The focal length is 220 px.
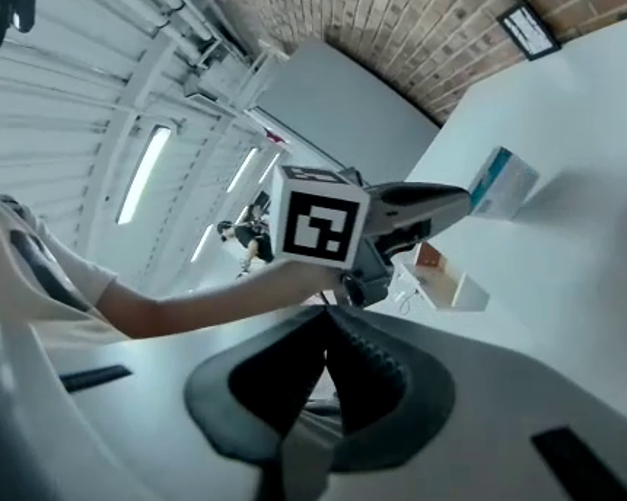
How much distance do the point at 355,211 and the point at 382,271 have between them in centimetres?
7.0

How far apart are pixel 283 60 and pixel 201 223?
422.6 cm

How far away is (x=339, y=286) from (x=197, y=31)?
86.18 inches

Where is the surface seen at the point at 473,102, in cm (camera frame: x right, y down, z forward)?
(54.4, -47.8, 52.5)

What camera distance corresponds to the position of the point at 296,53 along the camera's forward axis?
84.7cm

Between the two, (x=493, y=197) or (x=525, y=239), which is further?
(x=525, y=239)

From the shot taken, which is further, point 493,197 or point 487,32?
point 487,32

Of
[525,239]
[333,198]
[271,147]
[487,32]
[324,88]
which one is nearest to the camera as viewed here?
[333,198]

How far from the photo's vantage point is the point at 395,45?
637 millimetres

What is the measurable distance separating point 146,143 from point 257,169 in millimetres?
3029

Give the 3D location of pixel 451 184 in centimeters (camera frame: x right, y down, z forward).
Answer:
(34.6, -15.5, 47.4)

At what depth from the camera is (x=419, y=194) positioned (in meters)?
0.217

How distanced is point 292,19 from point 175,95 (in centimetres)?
191.2

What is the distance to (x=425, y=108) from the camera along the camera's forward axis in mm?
972

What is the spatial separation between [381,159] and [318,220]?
1051 millimetres

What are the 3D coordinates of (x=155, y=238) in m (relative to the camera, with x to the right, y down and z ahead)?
(-3.025, -0.119, 3.824)

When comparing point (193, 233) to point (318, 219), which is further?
point (193, 233)

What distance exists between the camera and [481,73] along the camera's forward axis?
0.483m

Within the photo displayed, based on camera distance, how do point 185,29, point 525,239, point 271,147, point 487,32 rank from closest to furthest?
point 525,239
point 487,32
point 185,29
point 271,147

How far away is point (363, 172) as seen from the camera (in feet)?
3.530

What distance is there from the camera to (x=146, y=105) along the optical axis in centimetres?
161.6

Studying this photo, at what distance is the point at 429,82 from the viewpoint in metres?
0.734

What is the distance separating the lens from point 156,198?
10.372 feet
